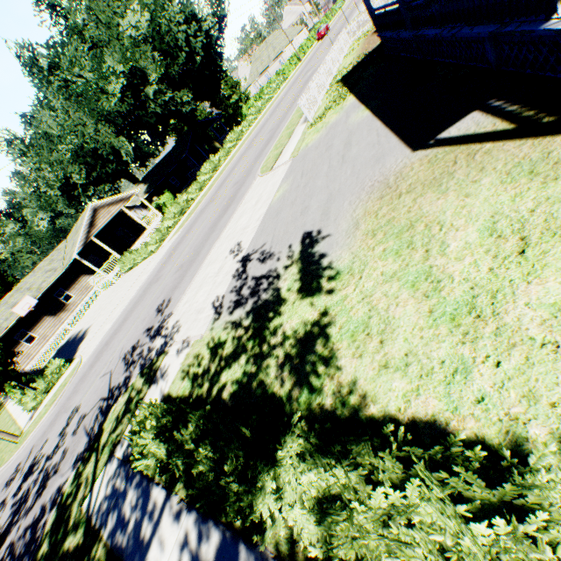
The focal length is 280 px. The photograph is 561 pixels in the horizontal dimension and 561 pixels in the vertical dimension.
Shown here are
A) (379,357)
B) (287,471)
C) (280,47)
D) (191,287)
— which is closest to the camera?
(287,471)

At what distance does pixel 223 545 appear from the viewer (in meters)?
3.78

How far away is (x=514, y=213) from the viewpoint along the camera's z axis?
408 cm

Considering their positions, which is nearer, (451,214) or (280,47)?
(451,214)

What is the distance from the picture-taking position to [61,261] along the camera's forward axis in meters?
30.9

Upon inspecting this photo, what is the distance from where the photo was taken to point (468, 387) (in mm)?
3133

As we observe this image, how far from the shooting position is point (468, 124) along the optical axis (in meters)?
6.15

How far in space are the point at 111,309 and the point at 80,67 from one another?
26.7 metres

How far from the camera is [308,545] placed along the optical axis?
2.93 meters

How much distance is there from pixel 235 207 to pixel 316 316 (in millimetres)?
11613

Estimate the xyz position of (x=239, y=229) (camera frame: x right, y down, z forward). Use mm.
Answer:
(-1798, -2262, 12375)

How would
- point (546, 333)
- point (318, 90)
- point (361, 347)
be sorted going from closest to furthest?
point (546, 333), point (361, 347), point (318, 90)

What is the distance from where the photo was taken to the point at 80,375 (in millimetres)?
15320

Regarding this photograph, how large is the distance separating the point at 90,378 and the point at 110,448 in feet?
24.9

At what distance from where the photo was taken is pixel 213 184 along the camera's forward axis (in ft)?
88.4

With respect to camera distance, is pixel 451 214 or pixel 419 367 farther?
pixel 451 214

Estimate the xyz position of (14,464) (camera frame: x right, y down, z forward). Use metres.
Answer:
(-12.46, 8.60, 13.13)

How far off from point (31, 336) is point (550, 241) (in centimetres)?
4697

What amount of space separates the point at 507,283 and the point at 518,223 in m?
1.04

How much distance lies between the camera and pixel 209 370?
6.93 m

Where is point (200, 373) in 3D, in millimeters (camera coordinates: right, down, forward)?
(-2037, 2371, 7125)

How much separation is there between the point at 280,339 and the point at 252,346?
0.86m

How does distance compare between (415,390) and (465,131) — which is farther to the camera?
(465,131)
